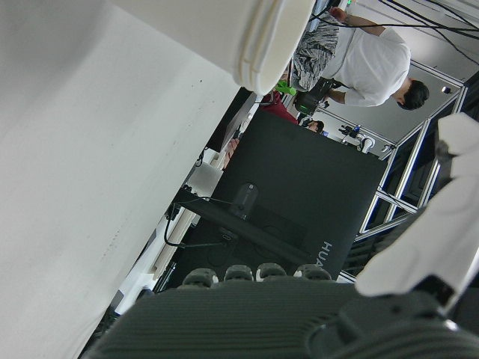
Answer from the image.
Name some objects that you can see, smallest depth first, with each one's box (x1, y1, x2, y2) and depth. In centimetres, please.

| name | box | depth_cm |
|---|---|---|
| white paper cup | [110, 0, 314, 95] | 14.5 |
| black computer monitor | [168, 110, 385, 286] | 74.4 |

